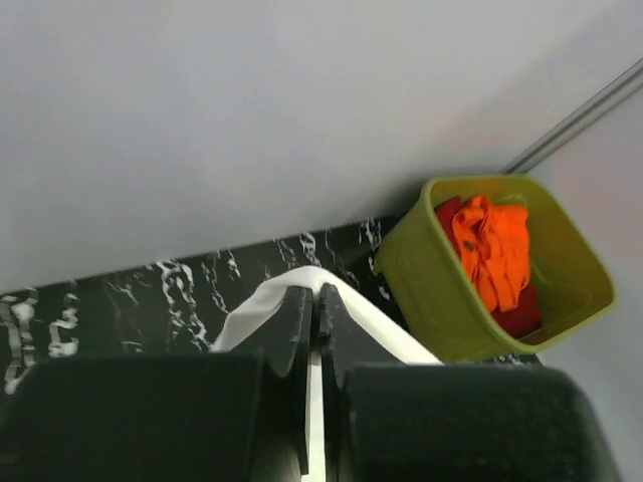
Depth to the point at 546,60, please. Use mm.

470

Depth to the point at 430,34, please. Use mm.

338

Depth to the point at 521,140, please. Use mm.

692

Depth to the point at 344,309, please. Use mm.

107

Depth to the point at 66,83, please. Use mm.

236

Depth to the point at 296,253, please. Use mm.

611

